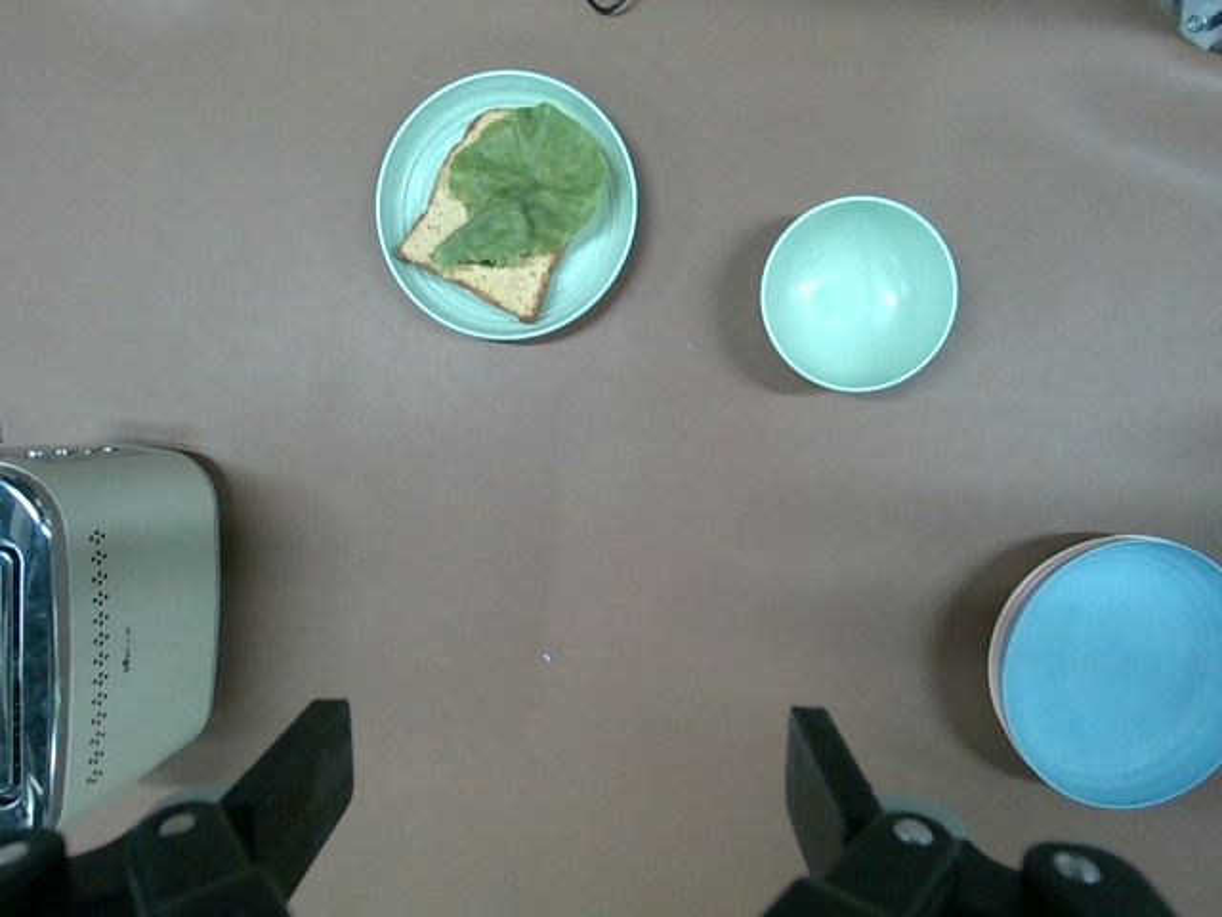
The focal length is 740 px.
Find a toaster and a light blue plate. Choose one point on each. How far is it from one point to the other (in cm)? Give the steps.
Toaster: at (107, 526), depth ≈ 47.5 cm
Light blue plate: at (430, 132), depth ≈ 56.4 cm
Offset in the image plane ≈ 34.9 cm
Depth offset = 56.4 − 47.5 = 8.9 cm
Straight-line distance = √(offset in the image plane² + depth offset²) = √(34.9² + 8.9²) = 36.0 cm
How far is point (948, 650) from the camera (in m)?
0.579
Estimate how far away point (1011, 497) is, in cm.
56.8
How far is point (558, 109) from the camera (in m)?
0.541
